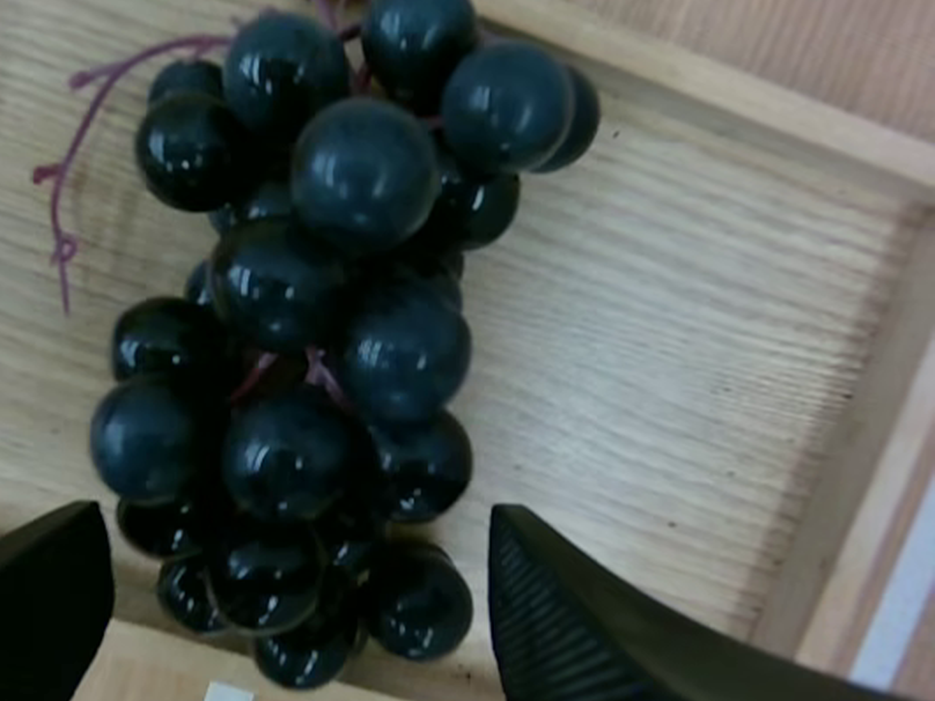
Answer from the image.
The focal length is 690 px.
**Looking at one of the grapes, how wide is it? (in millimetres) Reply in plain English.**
The real width of one of the grapes is roughly 21 millimeters.

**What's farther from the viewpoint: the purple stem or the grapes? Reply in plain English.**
As for the purple stem and the grapes, the farther away is the purple stem.

